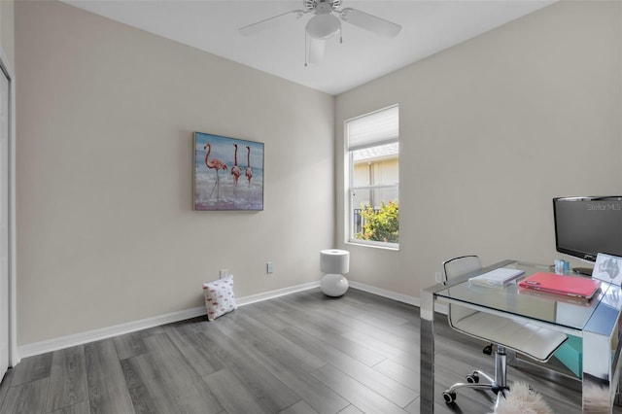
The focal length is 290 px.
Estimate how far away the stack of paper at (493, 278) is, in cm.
158.9
